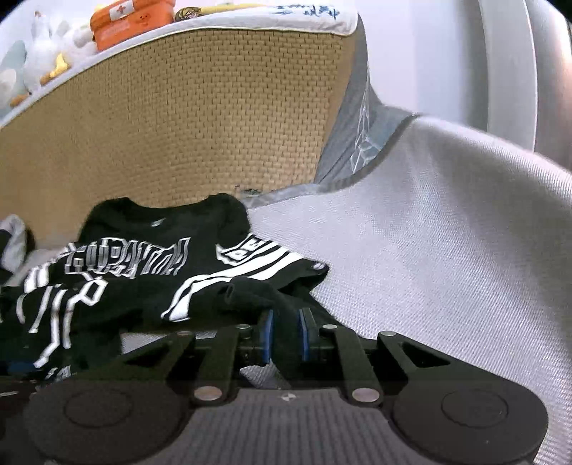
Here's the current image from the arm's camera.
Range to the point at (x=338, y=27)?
0.349 m
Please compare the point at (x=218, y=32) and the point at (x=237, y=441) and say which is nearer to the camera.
The point at (x=237, y=441)
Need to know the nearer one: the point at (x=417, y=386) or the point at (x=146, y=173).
The point at (x=417, y=386)
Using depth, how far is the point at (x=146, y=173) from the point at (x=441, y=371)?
0.525 m
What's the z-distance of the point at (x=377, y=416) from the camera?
0.045 m
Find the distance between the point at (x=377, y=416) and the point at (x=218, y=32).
0.503 m
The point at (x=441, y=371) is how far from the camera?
0.057 m
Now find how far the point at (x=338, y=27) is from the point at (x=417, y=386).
0.507 m
